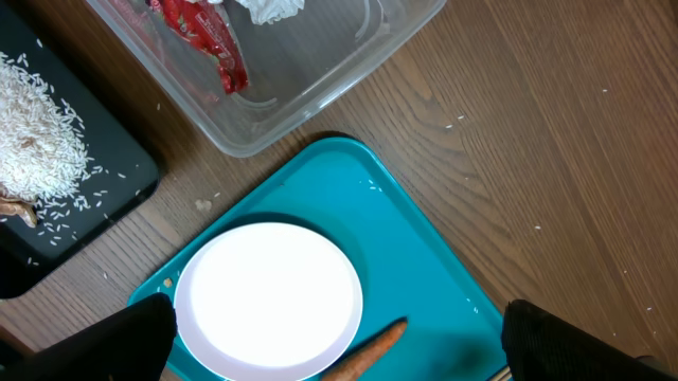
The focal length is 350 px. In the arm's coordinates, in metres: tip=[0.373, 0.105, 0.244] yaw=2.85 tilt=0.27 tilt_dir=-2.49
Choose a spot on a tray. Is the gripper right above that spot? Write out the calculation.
Tray: at (333, 194)
Where the gripper would land: (298, 167)
Error right in the image ≈ 0.034 m
Error up in the image ≈ -0.029 m
Image right, in the arm's axes = (cos(yaw), sin(yaw)) = (cos(2.85), sin(2.85)) = (-0.958, 0.287)
Image up, in the arm's axes = (-sin(yaw), cos(yaw)) = (-0.287, -0.958)
Move = error right · image right + error up · image up = 0.034 · (-0.958, 0.287) + (-0.029) · (-0.287, -0.958) = (-0.024, 0.038) m
Goal = tip + move = (0.373, 0.105) + (-0.024, 0.038) = (0.349, 0.143) m
Length of the move = √((-0.024)² + 0.038²) = 0.045 m
Lined up (within 0.02 m)? 0.045 ≥ 0.02, so no
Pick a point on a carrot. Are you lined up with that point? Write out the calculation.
Carrot: at (361, 360)
Where the gripper would land: (298, 167)
Error right in the image ≈ 0.065 m
Error up in the image ≈ -0.216 m
Image right, in the arm's axes = (cos(yaw), sin(yaw)) = (cos(2.85), sin(2.85)) = (-0.958, 0.287)
Image up, in the arm's axes = (-sin(yaw), cos(yaw)) = (-0.287, -0.958)
Move = error right · image right + error up · image up = 0.065 · (-0.958, 0.287) + (-0.216) · (-0.287, -0.958) = (0.000, 0.226) m
Goal = tip + move = (0.373, 0.105) + (0.000, 0.226) = (0.373, 0.331) m
Length of the move = √(0.000² + 0.226²) = 0.226 m
Lined up (within 0.02 m)? 0.226 ≥ 0.02, so no
